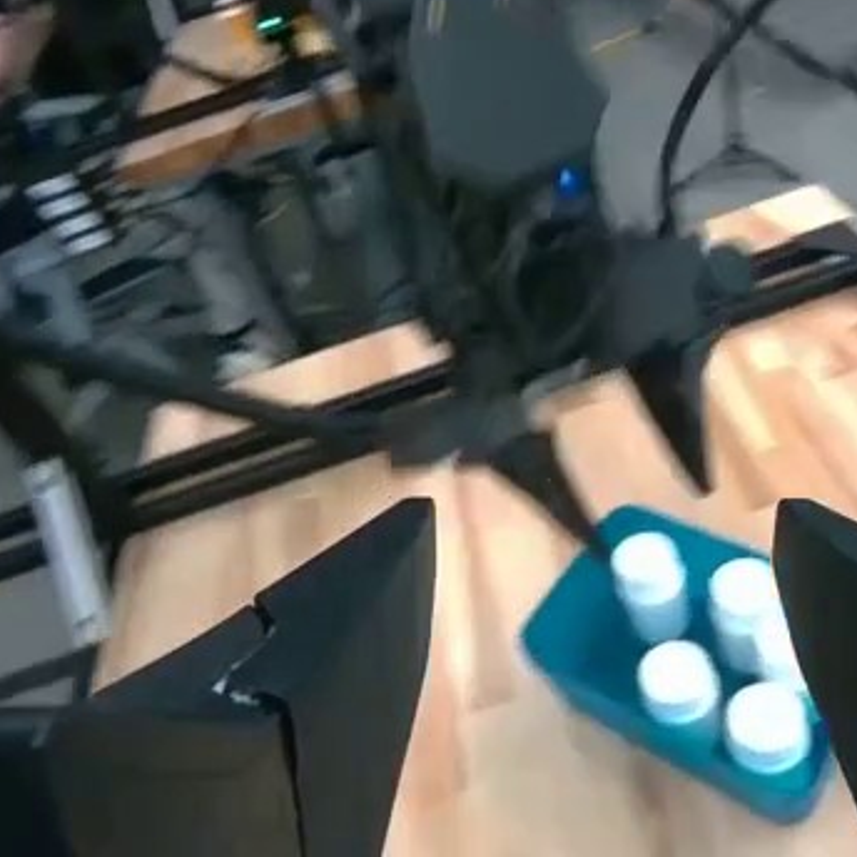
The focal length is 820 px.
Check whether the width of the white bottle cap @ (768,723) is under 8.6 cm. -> yes
